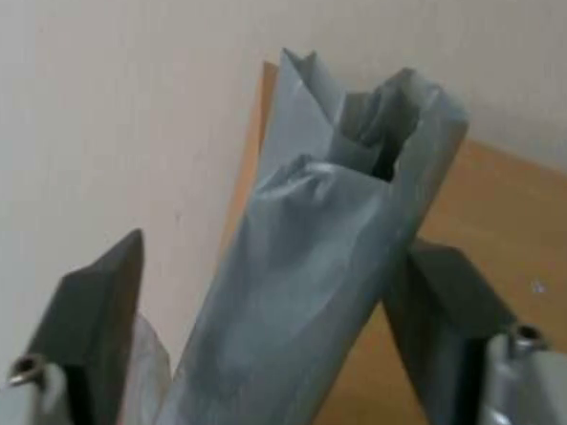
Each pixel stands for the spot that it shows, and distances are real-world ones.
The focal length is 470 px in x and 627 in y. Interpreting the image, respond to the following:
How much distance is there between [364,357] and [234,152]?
291mm

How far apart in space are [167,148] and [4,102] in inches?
6.50

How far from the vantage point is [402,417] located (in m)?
0.179

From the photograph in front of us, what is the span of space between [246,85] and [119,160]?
142 mm

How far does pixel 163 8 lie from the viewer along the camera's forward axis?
1.331 ft

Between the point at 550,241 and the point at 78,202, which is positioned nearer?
the point at 550,241

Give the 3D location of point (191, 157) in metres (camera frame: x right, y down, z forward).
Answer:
(-0.092, -0.042, 0.459)

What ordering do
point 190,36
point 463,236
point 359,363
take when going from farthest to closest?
1. point 190,36
2. point 463,236
3. point 359,363

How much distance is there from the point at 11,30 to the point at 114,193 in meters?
0.151

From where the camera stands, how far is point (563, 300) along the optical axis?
0.283m

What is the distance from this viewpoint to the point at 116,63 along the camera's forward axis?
0.421 m

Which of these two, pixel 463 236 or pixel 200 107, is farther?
pixel 200 107

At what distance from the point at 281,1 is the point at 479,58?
0.182 m

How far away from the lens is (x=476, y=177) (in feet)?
1.239

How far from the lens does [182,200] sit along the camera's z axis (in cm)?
47.5

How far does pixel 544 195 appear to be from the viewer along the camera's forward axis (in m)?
0.401

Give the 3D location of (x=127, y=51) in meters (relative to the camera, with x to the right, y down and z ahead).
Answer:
(-0.144, -0.113, 0.417)

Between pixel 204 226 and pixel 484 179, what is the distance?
0.261 meters

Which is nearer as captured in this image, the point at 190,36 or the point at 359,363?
the point at 359,363

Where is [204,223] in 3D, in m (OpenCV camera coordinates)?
(-0.084, 0.009, 0.486)

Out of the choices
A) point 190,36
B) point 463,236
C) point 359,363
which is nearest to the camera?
point 359,363

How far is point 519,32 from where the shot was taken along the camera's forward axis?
1.432 feet

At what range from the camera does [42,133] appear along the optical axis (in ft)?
1.445
